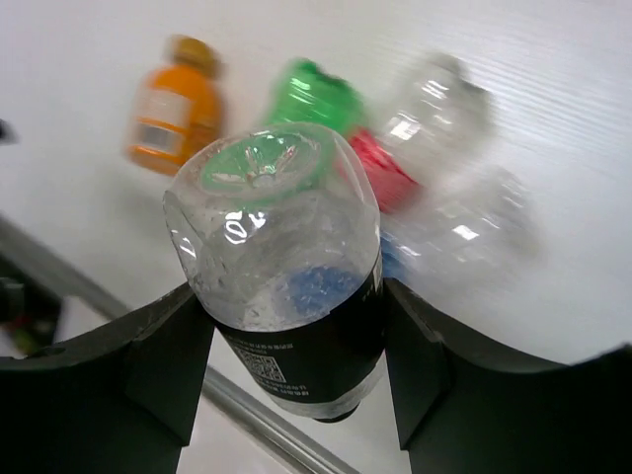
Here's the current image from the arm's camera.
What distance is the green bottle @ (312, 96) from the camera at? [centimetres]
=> 28.1
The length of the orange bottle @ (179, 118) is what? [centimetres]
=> 11.8
